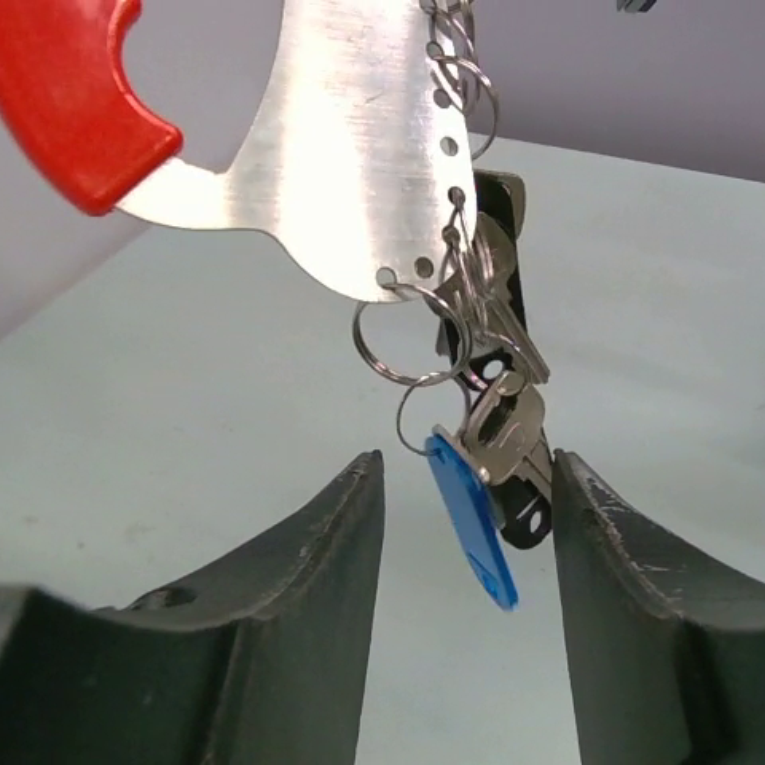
Suppose a camera move to centre the red plastic handle at x=42, y=43 is too large. Which side of centre will the red plastic handle at x=42, y=43 end up on, right or left?
Answer:
right
In the camera image, does the red plastic handle at x=42, y=43 fail to be on the gripper's right?
Answer:
yes
